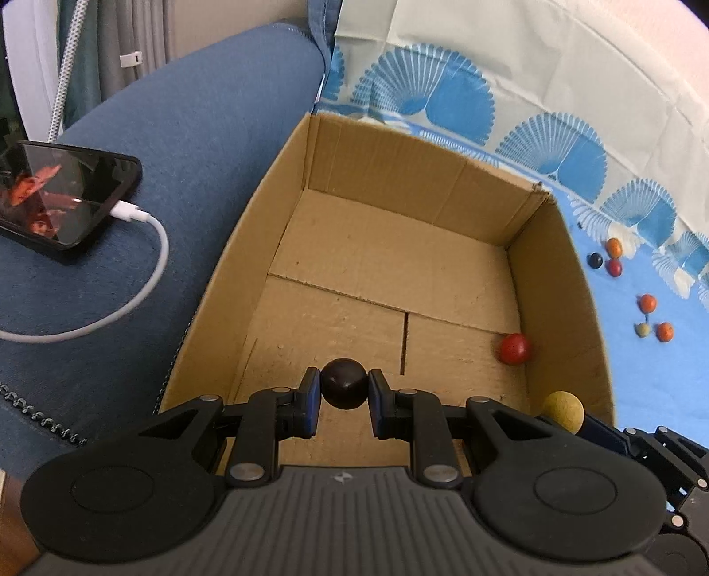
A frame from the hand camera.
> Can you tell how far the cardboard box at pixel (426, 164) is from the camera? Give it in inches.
12.5 inches
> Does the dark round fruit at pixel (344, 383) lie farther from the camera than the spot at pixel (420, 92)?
Nope
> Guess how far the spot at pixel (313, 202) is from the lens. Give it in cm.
35.4 centimetres
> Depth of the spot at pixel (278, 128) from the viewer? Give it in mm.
319 millimetres
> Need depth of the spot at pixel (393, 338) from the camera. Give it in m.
0.288 metres
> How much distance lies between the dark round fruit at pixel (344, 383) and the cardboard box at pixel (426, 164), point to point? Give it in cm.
26.6 centimetres
